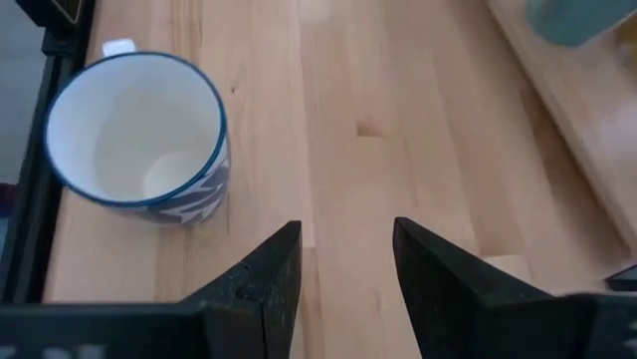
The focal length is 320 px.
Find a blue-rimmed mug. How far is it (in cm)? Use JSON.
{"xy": [139, 135], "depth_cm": 21.9}
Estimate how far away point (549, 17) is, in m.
0.306
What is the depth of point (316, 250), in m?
0.258
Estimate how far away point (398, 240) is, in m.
0.098
